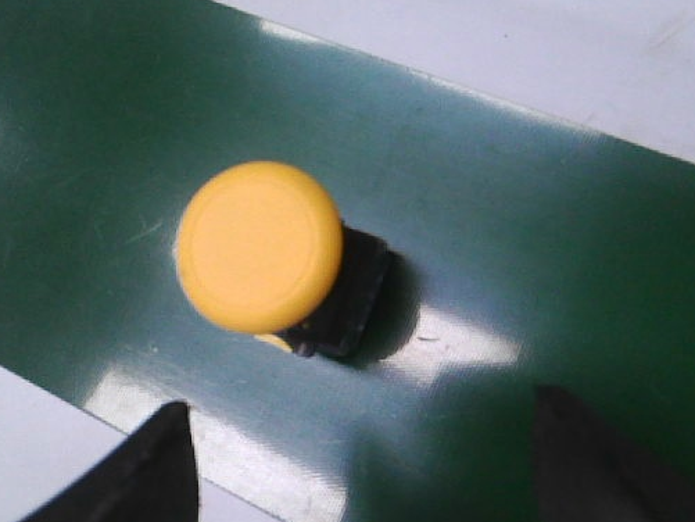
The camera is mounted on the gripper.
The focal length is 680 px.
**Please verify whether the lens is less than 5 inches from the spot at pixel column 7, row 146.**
no

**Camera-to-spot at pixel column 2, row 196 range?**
Roughly 10.0 inches from the viewpoint.

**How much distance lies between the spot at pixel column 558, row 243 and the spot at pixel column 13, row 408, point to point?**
Straight line: 10.0 inches.

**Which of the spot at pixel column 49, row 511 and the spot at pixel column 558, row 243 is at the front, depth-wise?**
The spot at pixel column 49, row 511, by the look of it.

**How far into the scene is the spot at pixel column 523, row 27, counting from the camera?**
Depth: 11.7 inches.

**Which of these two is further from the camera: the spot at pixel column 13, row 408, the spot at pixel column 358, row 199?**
The spot at pixel column 13, row 408 is deeper.

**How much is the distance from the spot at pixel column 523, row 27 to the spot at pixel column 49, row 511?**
Roughly 10.9 inches in a straight line.

